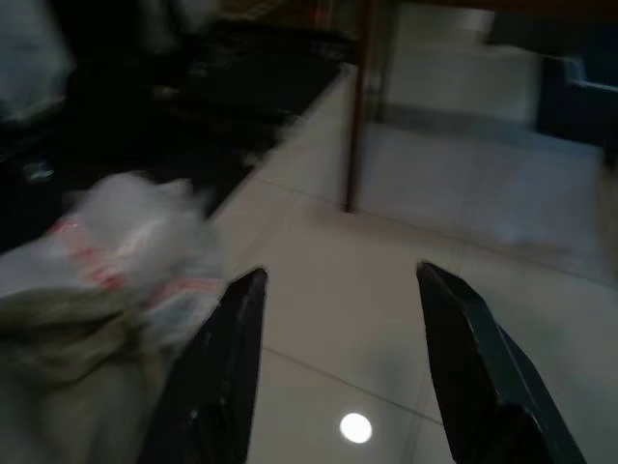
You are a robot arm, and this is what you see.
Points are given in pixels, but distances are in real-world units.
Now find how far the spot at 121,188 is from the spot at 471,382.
roughly 105.1 cm
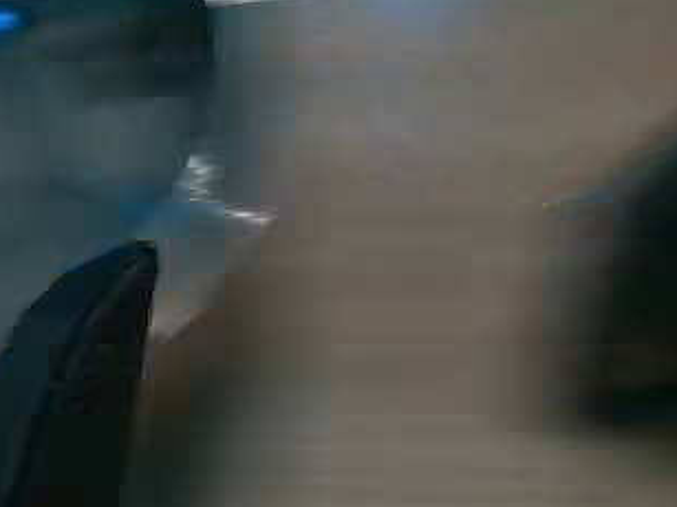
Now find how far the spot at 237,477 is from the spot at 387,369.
roughly 4.0 cm
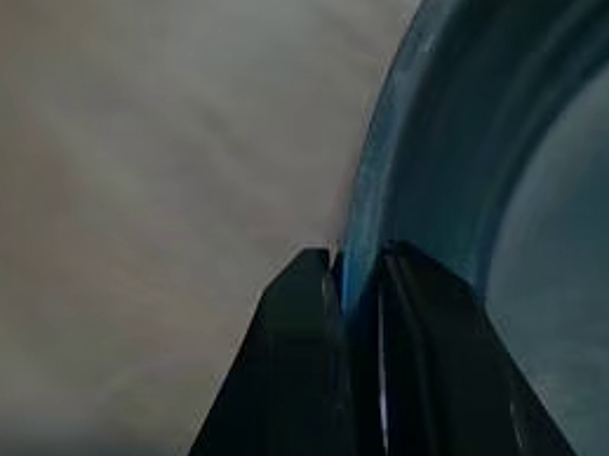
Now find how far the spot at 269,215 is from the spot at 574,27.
roughly 18.1 cm
